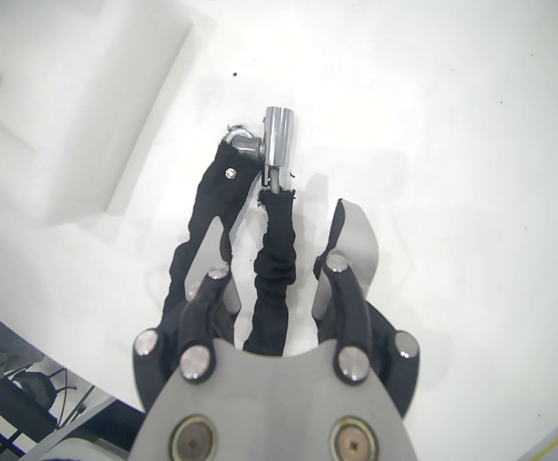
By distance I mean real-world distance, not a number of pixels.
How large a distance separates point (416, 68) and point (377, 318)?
15.3 cm

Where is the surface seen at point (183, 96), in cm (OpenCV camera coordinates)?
(-6.6, -8.7, 14.2)

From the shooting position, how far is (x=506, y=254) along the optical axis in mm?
150

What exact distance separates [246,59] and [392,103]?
10.1cm

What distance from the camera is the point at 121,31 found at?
0.311ft

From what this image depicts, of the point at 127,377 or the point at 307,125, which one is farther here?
the point at 127,377

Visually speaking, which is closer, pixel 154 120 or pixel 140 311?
pixel 154 120

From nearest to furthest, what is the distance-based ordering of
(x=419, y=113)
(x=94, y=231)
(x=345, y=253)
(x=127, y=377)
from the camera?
1. (x=345, y=253)
2. (x=419, y=113)
3. (x=94, y=231)
4. (x=127, y=377)

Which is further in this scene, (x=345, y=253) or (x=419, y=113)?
(x=419, y=113)

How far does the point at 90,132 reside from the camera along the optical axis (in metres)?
0.11

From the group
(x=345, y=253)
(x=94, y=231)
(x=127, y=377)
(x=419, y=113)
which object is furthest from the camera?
(x=127, y=377)

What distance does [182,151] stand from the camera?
0.496ft

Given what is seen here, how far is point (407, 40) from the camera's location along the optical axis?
12.4 cm

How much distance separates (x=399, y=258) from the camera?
0.518 feet

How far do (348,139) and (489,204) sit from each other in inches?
4.52

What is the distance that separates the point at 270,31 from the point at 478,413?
38.7 centimetres

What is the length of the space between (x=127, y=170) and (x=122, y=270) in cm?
8.7

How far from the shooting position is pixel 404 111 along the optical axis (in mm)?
134

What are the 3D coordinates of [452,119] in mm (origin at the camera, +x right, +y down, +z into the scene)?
(117, -69, 133)

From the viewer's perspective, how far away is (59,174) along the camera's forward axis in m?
0.11

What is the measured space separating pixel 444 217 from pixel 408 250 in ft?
0.11

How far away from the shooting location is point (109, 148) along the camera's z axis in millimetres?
133

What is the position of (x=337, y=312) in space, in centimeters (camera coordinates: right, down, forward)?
(2.1, 3.2, 7.2)
